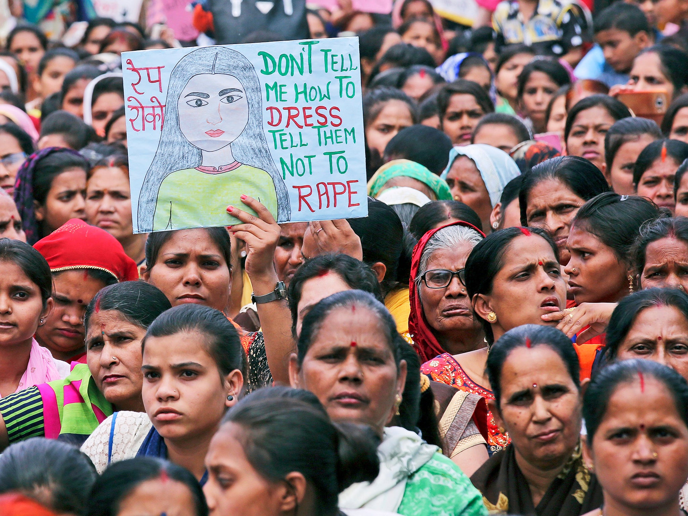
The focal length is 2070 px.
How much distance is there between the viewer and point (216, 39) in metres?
17.2

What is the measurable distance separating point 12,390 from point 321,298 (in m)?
1.84

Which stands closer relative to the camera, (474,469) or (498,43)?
(474,469)

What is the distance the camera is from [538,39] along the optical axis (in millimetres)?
19903

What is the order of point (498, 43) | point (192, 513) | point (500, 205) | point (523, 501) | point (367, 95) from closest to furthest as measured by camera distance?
1. point (192, 513)
2. point (523, 501)
3. point (500, 205)
4. point (367, 95)
5. point (498, 43)

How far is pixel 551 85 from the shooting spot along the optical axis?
17042 mm

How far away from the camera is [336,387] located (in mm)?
6379

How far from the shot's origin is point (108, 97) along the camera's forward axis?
1702 centimetres

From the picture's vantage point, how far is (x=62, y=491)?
5.66 m

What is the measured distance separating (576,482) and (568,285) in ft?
9.59

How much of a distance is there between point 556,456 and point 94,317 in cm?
248

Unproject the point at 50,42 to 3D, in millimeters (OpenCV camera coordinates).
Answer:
(-3373, -2480, 23761)

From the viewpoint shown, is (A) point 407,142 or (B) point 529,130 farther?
(B) point 529,130

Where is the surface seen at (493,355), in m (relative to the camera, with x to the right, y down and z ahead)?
(0.52, 0.34, 7.13)

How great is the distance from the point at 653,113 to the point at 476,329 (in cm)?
651

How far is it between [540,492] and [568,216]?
3.62m

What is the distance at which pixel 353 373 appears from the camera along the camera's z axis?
6.35m

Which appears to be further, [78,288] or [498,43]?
[498,43]

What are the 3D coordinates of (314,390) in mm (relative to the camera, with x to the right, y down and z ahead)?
(-91, 416, 6464)

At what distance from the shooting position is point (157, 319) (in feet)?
24.1

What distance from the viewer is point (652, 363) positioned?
603 centimetres

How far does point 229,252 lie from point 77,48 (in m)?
12.7

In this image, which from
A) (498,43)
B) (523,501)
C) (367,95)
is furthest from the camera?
(498,43)
